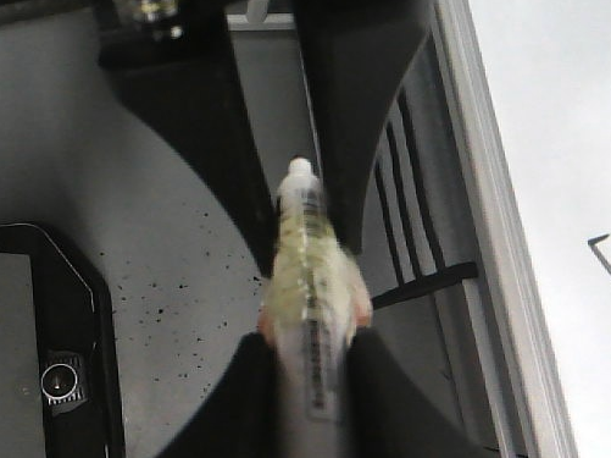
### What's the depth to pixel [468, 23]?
approximately 33.8 cm

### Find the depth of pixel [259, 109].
approximately 117.4 cm

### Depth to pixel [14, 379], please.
approximately 75.2 cm

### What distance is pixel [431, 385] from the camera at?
approximately 110.5 cm

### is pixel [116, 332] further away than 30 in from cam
yes

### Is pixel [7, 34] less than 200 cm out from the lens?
yes

